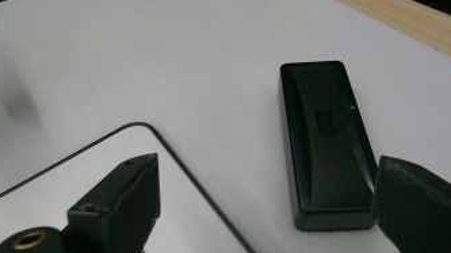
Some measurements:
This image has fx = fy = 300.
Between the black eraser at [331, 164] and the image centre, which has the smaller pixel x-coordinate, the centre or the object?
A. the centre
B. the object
A. the centre
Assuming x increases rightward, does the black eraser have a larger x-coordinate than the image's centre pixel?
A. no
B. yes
B. yes
